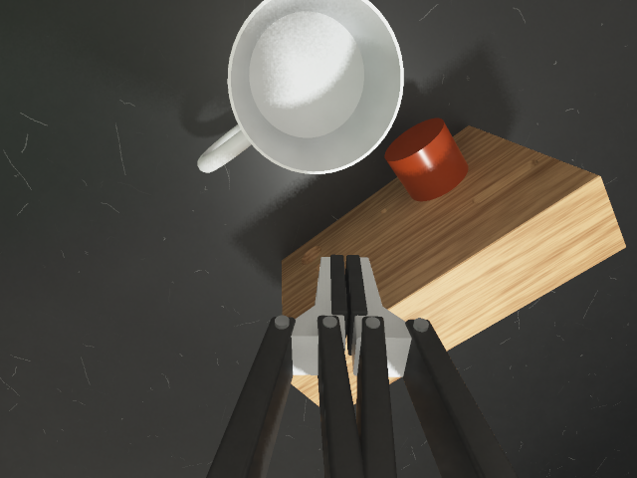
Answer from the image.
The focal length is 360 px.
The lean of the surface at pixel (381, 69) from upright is 3°.
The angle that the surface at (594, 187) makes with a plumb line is 90°.
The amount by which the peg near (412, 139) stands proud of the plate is 3.5 cm.
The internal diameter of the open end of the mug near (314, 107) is 8.6 cm.
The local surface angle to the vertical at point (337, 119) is 89°.
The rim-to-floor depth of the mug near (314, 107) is 7.1 cm.
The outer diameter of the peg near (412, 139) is 4.2 cm.
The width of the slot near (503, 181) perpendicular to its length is 0.8 cm.
